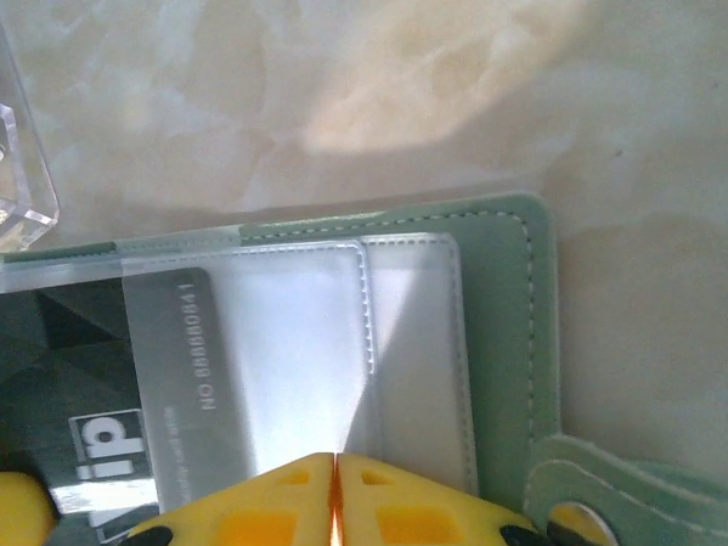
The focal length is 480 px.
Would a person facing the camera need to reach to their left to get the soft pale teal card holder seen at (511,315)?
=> yes
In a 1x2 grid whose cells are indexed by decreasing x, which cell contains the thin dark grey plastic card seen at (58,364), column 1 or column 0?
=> column 1
